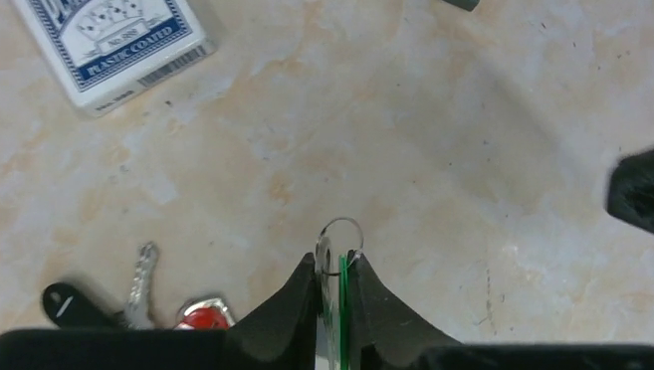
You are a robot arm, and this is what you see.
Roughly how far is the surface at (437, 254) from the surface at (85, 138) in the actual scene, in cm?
17.8 cm
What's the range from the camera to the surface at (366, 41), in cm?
21.6 cm
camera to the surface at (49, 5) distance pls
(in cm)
19.0 cm
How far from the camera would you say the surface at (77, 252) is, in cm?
20.1 cm
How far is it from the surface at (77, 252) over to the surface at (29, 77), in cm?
8.6 cm
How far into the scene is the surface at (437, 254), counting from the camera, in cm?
20.9 cm
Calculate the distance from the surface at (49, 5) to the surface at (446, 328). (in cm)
23.3 cm
